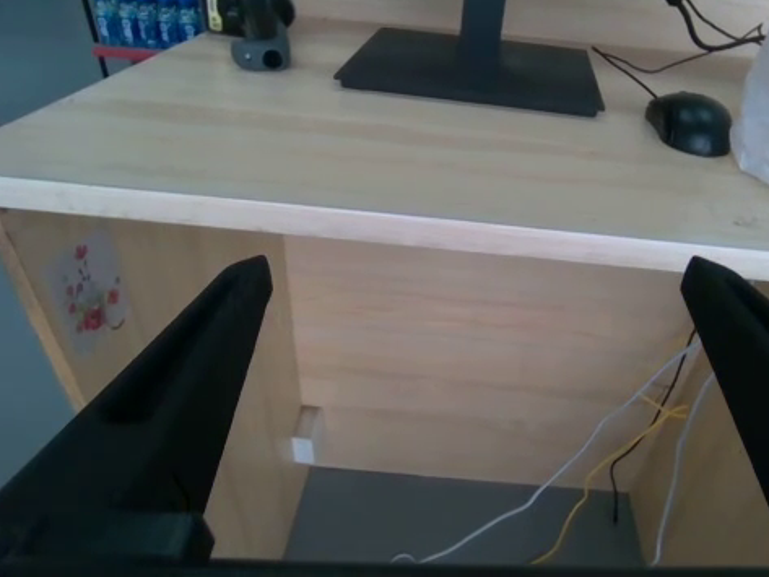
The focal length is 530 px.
Query: In a frame centered on the bottle at <166, 26> with image x pointing right, is the x coordinate of the black mouse at <690, 119> positive or negative? Format: JSON
Result: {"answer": "positive"}
Query: Horizontally speaking, is the black mouse at <690, 119> between the bottle at <166, 26> and the right edge of the image? Format: JSON
Result: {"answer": "yes"}
Query: If the two were slid sideways, each keeping its distance from the camera, until they overlapped in the picture, which of the bottle at <166, 26> or the black mouse at <690, 119> would be partly hidden? Format: JSON
Result: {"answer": "the bottle"}
